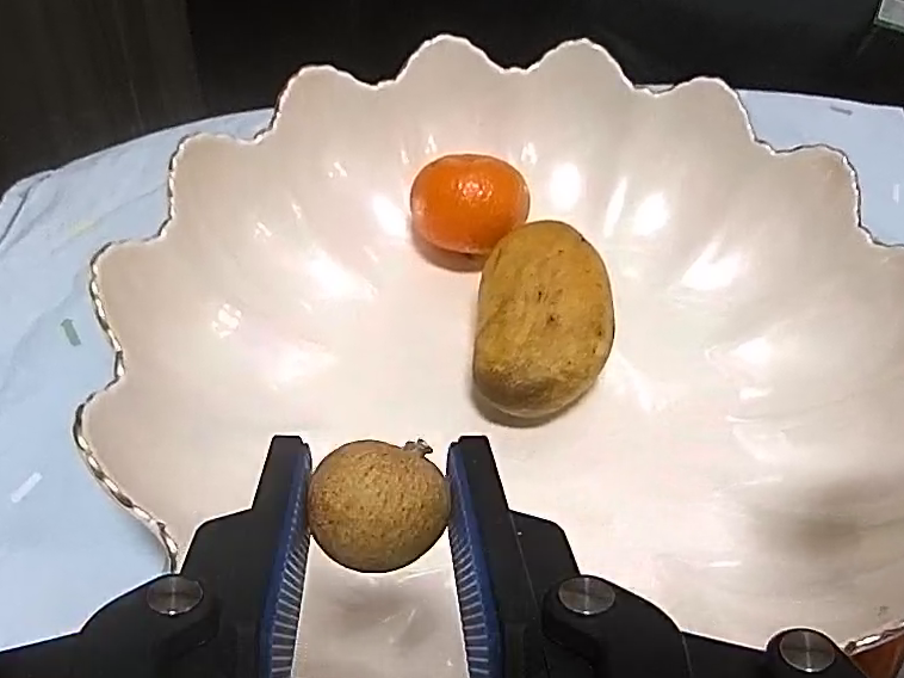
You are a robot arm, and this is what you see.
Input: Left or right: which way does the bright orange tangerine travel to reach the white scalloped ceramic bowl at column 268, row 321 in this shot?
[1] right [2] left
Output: [2] left
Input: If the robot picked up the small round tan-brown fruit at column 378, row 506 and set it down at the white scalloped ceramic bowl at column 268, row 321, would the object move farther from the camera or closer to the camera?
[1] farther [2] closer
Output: [1] farther
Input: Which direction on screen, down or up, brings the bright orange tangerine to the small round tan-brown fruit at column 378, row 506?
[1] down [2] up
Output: [1] down
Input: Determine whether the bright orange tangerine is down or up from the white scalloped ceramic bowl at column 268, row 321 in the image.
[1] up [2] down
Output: [1] up
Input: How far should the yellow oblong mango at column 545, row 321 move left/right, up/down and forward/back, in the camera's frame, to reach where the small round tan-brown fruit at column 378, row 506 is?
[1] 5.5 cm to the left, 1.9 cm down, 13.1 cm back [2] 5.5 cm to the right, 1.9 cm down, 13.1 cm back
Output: [1] 5.5 cm to the left, 1.9 cm down, 13.1 cm back
